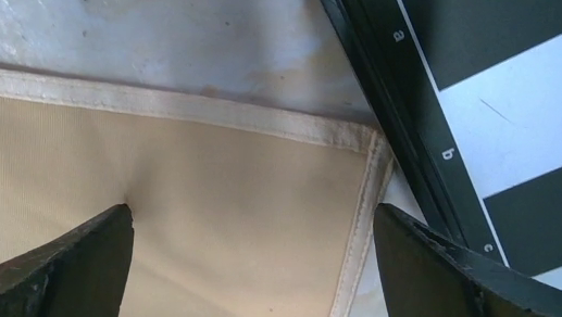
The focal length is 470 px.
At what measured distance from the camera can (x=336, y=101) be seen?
0.14 m

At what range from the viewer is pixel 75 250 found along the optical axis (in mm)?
101

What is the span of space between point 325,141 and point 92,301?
0.08 meters

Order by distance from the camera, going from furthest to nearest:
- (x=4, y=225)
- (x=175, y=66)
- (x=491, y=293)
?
(x=4, y=225), (x=175, y=66), (x=491, y=293)

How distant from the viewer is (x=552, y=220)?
5.31 inches

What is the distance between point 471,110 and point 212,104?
0.07 m

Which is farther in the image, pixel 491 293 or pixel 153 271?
pixel 153 271

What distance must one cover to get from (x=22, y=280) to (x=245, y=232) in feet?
0.28

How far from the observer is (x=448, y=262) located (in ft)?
0.32

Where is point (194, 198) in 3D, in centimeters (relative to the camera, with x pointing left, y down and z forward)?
(2.8, 1.3, 15.3)

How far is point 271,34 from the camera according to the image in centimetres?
12.8

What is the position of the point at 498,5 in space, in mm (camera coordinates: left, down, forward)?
(-49, -34, 106)

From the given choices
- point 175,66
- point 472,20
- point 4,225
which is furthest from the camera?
point 4,225

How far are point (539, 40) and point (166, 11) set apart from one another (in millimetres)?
93

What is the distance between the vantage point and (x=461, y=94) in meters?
0.12

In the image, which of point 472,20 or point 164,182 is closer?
point 472,20

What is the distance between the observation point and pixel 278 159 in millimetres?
147

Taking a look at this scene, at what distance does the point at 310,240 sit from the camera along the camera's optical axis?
0.16 meters

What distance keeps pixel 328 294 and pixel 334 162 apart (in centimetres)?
5.6

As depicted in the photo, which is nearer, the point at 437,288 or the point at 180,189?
the point at 437,288

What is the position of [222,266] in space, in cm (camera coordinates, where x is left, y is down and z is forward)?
(2.1, 3.8, 16.7)

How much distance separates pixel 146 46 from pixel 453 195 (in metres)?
0.09

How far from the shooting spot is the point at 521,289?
0.277ft
